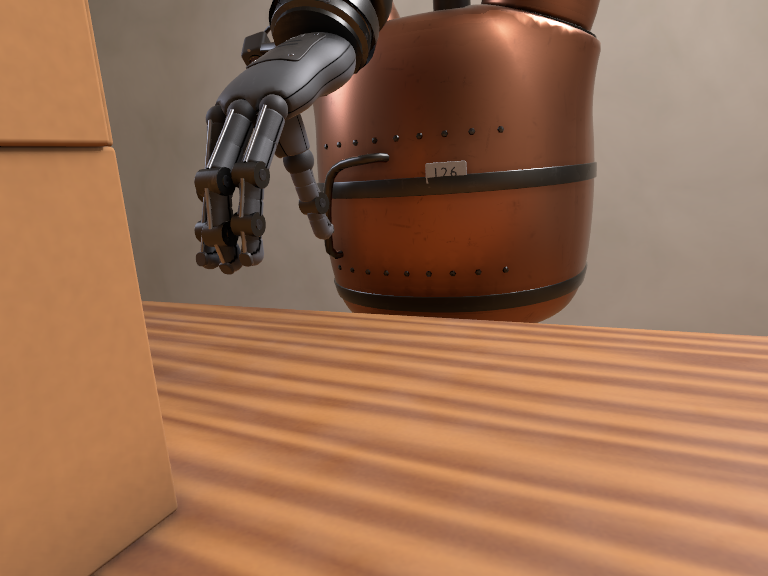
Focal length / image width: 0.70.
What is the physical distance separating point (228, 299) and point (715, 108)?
2.49 metres

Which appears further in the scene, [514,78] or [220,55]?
[220,55]

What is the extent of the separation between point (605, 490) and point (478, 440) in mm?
65

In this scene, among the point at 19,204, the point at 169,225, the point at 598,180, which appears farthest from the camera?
the point at 169,225

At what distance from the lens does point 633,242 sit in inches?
83.45

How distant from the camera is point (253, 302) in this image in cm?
303.8

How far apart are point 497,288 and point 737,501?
0.42 m

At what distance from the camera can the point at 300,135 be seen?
0.32 m

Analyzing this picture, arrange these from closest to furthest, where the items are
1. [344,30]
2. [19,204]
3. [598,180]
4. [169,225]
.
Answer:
1. [19,204]
2. [344,30]
3. [598,180]
4. [169,225]

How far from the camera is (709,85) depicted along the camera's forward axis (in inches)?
74.76

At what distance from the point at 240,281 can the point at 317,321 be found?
264.7 cm

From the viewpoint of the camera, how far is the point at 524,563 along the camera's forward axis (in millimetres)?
185

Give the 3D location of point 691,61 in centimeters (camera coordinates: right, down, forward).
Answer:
(108.1, -79.7, 190.6)

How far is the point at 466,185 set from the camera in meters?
0.58

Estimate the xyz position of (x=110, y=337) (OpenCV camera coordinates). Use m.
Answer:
(-0.100, 0.018, 0.198)

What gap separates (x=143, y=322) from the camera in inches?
8.30

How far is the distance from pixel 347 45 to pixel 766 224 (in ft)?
6.95

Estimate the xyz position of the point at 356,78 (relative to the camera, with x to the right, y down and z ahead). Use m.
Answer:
(-0.031, -0.239, 0.618)

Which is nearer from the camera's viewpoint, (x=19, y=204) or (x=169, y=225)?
(x=19, y=204)

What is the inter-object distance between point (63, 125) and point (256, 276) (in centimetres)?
287.2

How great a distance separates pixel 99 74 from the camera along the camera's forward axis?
0.20 meters

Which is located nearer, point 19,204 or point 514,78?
point 19,204

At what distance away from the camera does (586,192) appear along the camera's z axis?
0.67 m
